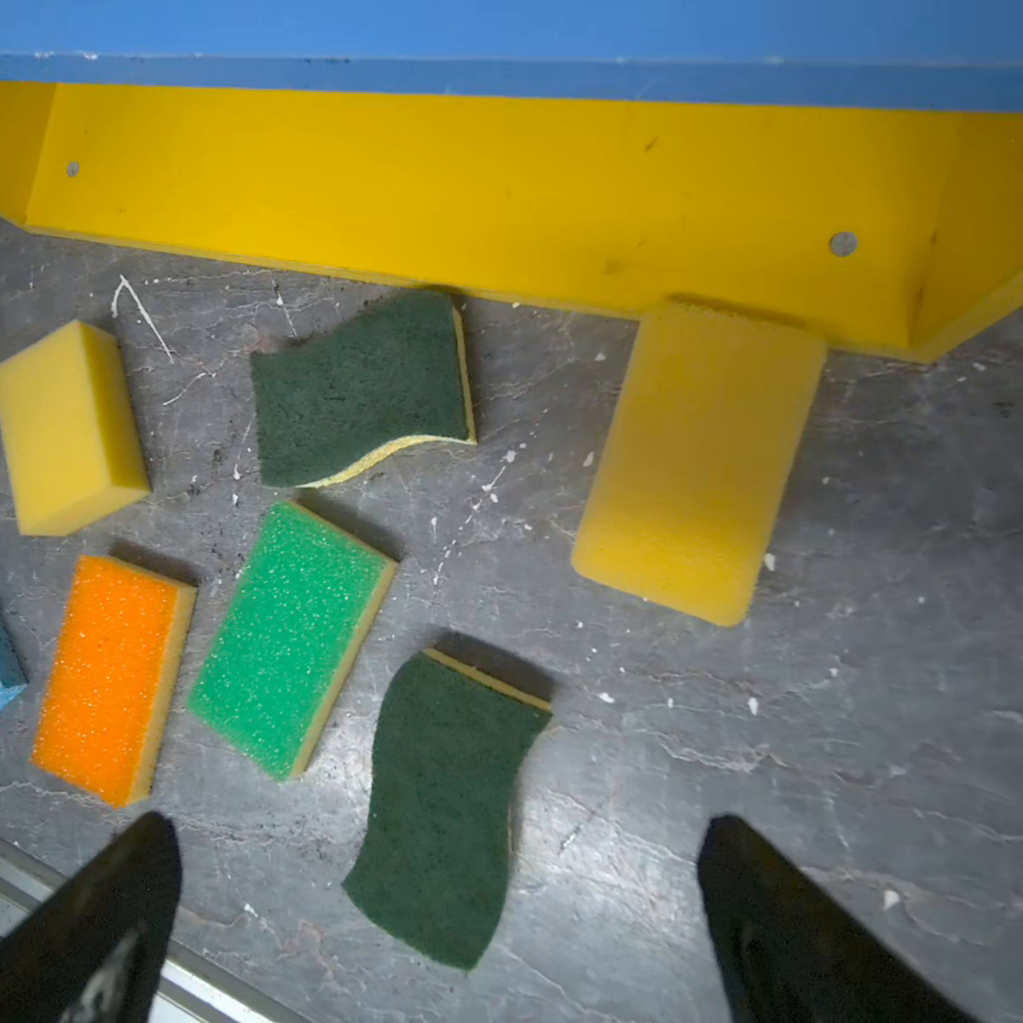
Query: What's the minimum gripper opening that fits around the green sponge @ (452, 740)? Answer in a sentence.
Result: It's about 6.3 centimeters across.
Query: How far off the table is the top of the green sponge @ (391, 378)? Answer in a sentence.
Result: It reaches 2.5 centimeters.
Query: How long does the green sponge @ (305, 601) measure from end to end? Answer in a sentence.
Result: That's around 11.4 centimeters.
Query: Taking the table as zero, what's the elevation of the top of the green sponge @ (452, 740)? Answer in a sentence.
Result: It reaches 2.6 centimeters.
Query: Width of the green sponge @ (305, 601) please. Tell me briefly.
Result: About 6.9 centimeters, judging by the image.
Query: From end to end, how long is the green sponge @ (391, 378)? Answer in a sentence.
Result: I make the green sponge @ (391, 378) about 11.1 centimeters.
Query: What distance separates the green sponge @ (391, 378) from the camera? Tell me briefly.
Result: Somewhere near 27.3 centimeters.
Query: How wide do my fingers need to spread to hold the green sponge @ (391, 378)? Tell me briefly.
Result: Maybe 6.5 centimeters.
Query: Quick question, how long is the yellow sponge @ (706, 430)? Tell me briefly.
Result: Looks like 11.2 centimeters.
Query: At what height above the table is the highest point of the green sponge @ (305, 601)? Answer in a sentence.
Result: It reaches 2.2 centimeters.
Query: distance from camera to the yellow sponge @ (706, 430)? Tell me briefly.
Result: Somewhere near 22.9 centimeters.
